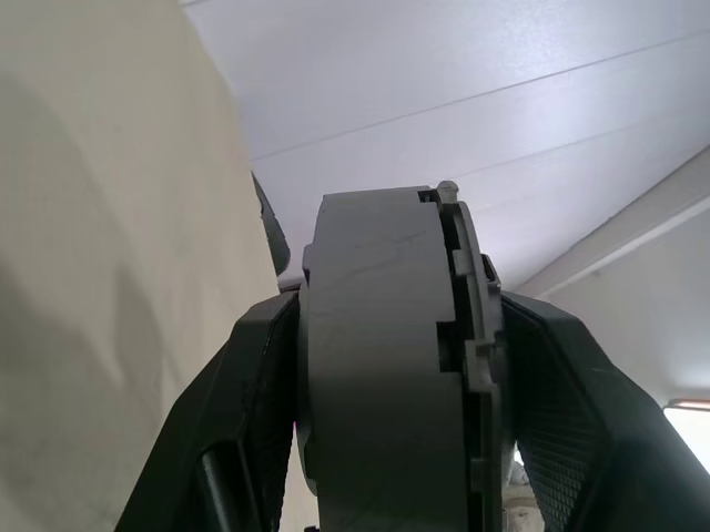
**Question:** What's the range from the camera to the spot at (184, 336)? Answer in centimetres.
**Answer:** The spot at (184, 336) sits about 27.8cm away.

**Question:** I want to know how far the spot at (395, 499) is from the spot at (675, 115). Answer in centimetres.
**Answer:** Straight line: 111.5cm.

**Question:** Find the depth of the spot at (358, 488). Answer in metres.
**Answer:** Roughly 0.076m from the viewpoint.

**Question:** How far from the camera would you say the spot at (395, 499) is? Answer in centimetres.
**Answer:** I'd estimate 7.5cm.

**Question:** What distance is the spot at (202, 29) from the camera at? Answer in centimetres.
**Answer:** 56.9cm.

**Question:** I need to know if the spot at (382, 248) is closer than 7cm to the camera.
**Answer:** No.

